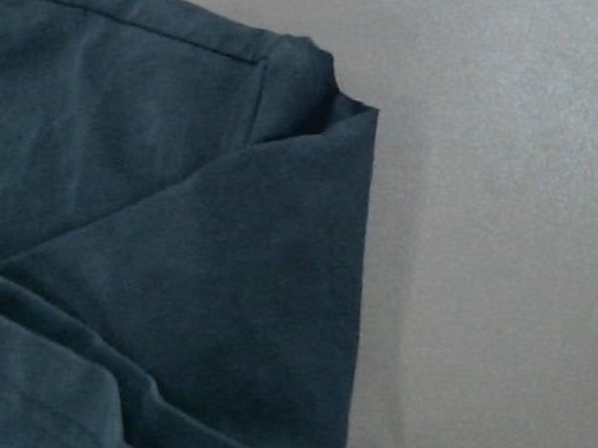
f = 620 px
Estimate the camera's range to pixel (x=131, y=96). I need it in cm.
20.8 centimetres.
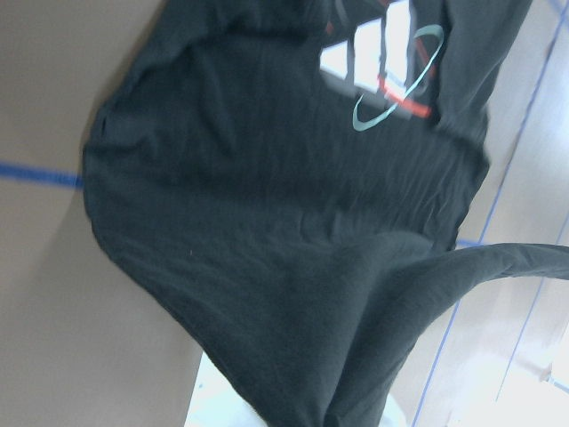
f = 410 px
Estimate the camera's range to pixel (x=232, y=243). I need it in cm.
38.7 centimetres.
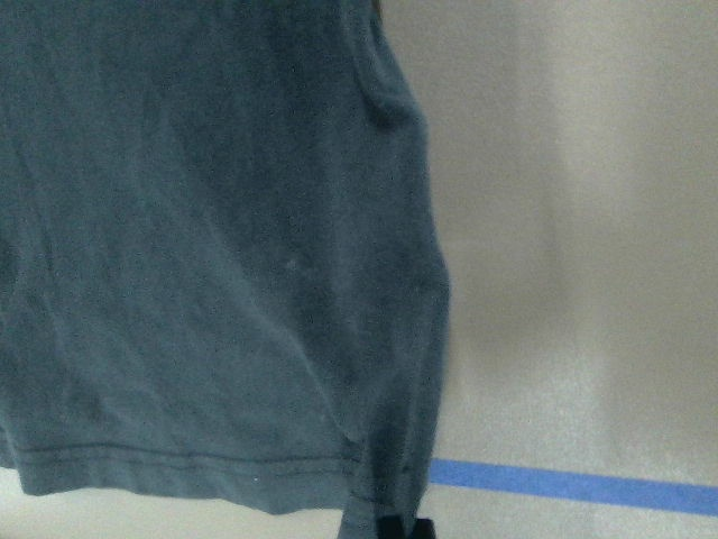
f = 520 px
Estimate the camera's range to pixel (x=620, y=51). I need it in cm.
12.9 centimetres.
